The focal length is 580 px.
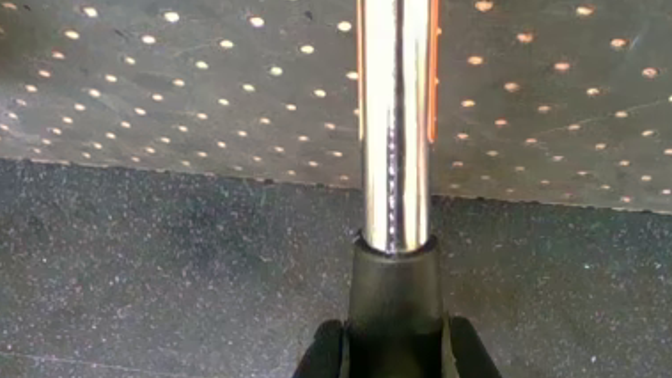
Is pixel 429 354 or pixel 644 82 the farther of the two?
pixel 644 82

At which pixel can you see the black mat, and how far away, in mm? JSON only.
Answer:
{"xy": [41, 268], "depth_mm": 314}

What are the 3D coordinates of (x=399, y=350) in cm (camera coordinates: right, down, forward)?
(1.0, 2.4, 8.8)

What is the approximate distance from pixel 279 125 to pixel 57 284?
148 millimetres

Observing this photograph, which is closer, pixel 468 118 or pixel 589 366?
pixel 468 118

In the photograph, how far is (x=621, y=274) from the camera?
0.265 meters

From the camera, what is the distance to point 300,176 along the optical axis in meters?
0.301

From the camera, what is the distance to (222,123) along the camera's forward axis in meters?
0.262

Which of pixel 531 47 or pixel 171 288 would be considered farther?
pixel 171 288

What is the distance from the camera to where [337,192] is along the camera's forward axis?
303 mm

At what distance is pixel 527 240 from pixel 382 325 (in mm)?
209

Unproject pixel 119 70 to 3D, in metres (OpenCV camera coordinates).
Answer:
(-0.085, -0.048, 0.237)

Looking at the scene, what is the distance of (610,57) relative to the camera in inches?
6.65

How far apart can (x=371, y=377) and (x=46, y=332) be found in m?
0.265

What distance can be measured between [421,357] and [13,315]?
285 millimetres

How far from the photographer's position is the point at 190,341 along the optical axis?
28.8cm

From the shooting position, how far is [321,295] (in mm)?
284

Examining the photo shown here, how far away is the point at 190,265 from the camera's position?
11.79 inches

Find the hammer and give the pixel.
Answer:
(396, 57)
